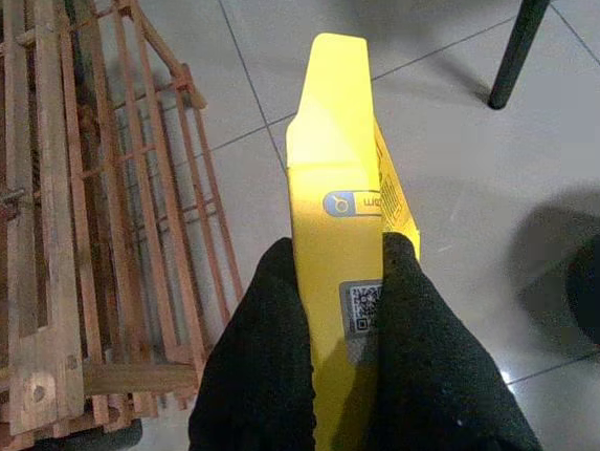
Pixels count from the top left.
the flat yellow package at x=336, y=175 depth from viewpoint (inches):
3
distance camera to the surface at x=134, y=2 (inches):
25
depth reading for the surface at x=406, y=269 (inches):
3
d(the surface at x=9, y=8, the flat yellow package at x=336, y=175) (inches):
17
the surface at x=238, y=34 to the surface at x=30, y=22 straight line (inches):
23
